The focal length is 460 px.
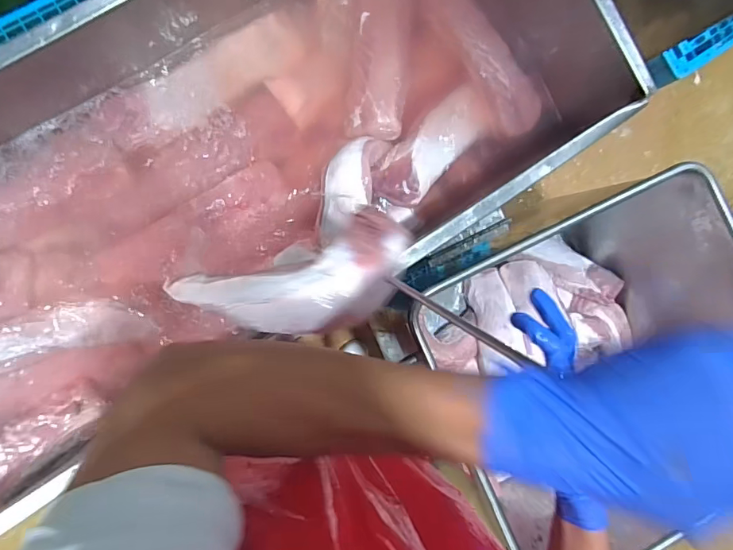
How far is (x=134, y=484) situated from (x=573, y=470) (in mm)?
207

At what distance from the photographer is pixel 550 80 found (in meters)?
1.084

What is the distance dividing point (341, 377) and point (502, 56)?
106.8 cm

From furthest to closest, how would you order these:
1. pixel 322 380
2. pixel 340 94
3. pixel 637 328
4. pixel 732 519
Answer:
1. pixel 637 328
2. pixel 340 94
3. pixel 322 380
4. pixel 732 519

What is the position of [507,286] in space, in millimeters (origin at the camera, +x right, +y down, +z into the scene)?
(380, 31, 1278)

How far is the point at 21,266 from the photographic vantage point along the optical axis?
936 millimetres

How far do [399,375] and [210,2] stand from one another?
0.970 metres

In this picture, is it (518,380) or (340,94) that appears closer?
(518,380)

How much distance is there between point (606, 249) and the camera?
4.315ft

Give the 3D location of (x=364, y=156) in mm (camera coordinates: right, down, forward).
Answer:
(-7, -249, 967)

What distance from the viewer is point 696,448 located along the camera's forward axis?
20.5 centimetres

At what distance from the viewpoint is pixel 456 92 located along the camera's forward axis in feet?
3.522

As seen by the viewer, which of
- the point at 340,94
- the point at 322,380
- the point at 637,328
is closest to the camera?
the point at 322,380

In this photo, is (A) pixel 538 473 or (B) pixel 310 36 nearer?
(A) pixel 538 473

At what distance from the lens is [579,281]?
4.272ft

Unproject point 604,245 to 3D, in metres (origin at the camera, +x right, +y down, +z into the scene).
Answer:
(0.652, -0.080, 1.314)

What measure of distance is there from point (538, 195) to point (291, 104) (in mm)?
1018

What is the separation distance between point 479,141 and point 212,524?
101.1 centimetres

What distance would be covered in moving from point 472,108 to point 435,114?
88 mm

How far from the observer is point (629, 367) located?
222 millimetres

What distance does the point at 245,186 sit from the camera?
993 millimetres

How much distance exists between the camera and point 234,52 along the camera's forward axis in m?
0.997
